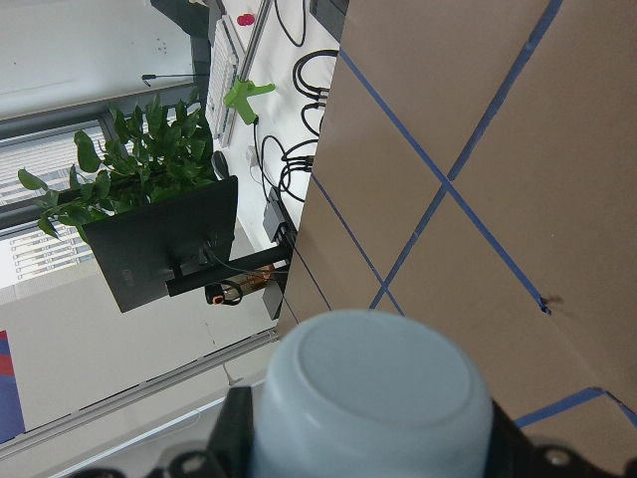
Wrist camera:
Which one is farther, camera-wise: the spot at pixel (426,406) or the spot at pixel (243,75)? the spot at pixel (243,75)
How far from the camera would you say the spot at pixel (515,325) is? 478 mm
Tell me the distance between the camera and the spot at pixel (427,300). 606 mm
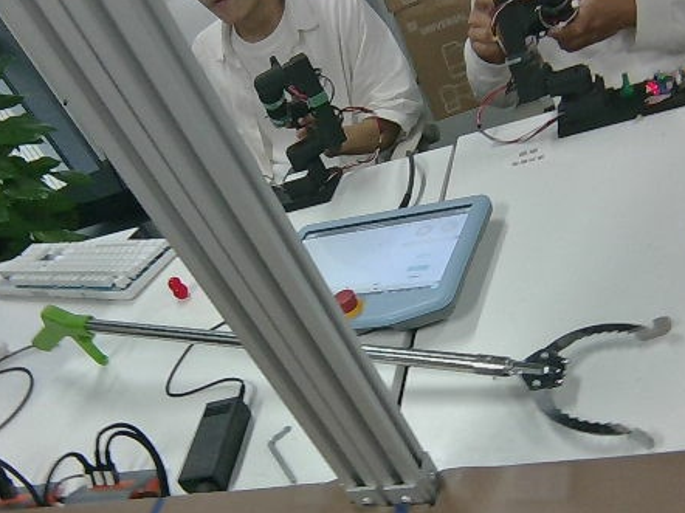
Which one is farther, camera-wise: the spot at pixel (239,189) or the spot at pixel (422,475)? the spot at pixel (422,475)
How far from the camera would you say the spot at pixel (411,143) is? 1408 mm
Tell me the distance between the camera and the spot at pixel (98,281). 1202 mm
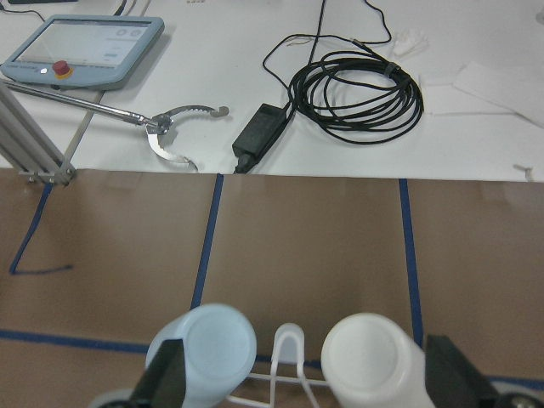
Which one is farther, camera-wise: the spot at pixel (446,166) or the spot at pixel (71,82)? the spot at pixel (71,82)
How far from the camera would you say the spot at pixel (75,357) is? 423 mm
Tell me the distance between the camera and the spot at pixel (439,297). 418 mm
